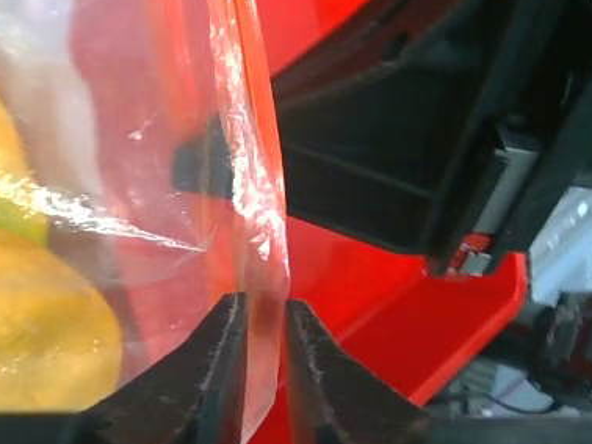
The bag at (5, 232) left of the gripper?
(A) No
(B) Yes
B
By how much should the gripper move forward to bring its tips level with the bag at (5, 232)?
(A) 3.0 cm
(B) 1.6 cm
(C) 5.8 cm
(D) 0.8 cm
A
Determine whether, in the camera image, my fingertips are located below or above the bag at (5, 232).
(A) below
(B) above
A
